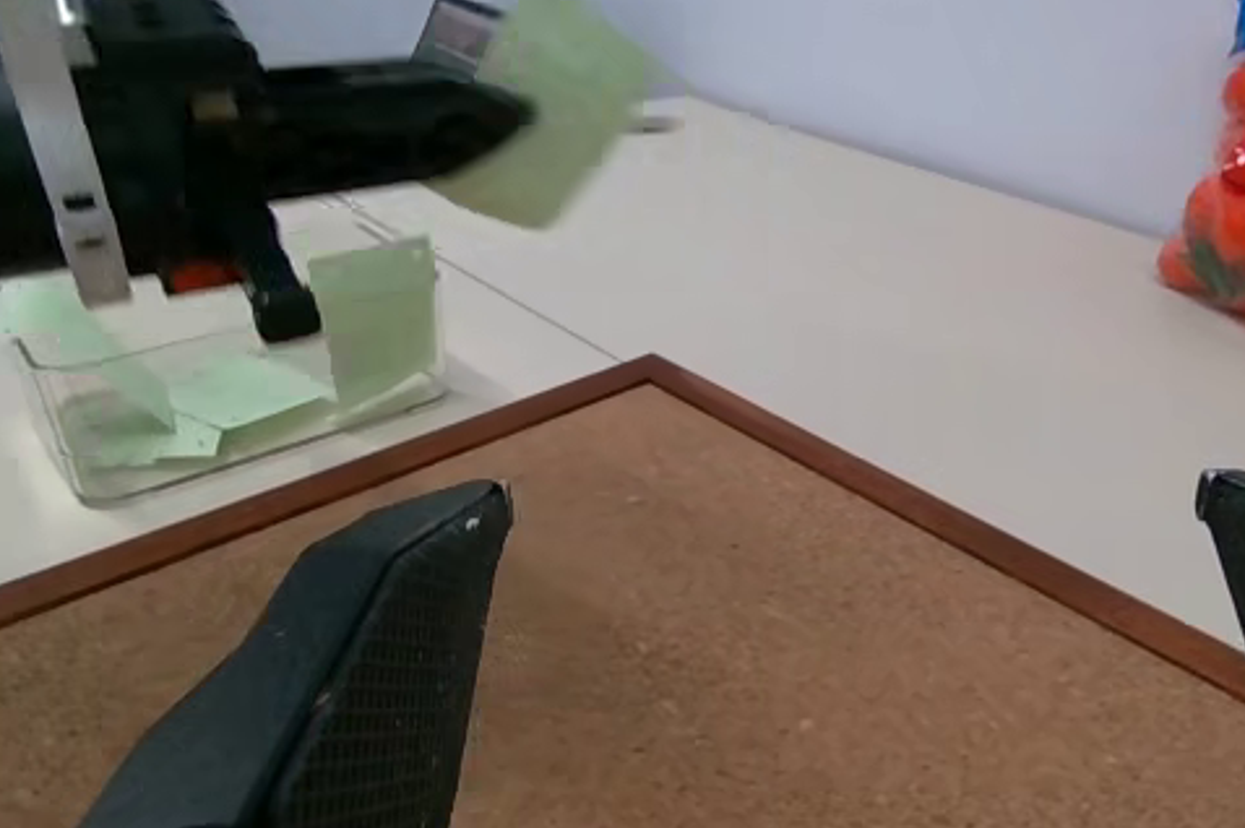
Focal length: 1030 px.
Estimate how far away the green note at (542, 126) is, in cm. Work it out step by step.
True size ≈ 6.8 cm
Endpoints: (501, 217), (594, 13)
Size in pixels = √((594 − 501)² + (217 − 13)²) = 224 px
Depth = focal length × true size ÷ size in pixels = 1030 × 6.8 ÷ 224 = 31.3 cm
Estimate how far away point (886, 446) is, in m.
0.423
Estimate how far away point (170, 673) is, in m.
0.276
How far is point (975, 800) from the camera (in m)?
0.247
